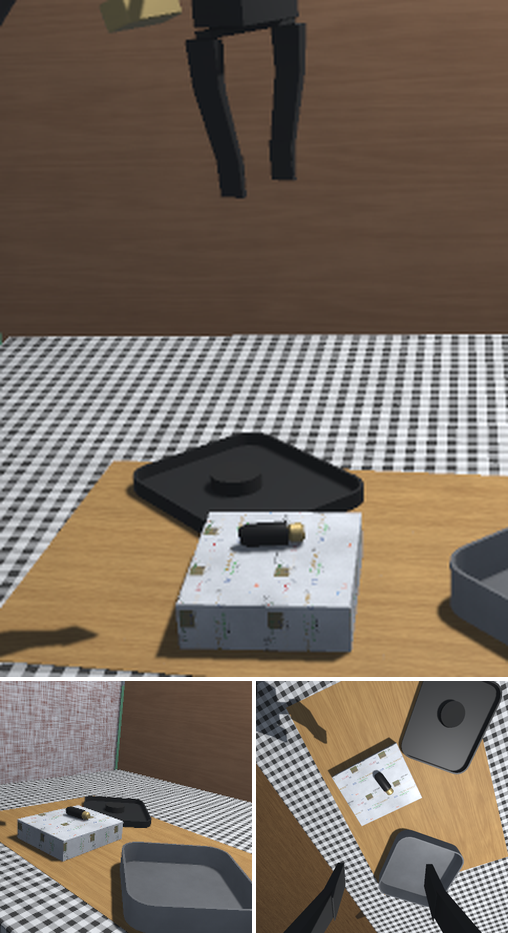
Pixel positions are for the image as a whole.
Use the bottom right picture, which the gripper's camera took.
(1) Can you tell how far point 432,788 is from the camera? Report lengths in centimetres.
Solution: 48.1 centimetres
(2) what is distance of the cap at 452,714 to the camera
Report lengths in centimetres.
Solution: 40.4 centimetres
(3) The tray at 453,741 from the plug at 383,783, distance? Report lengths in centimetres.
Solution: 19.2 centimetres
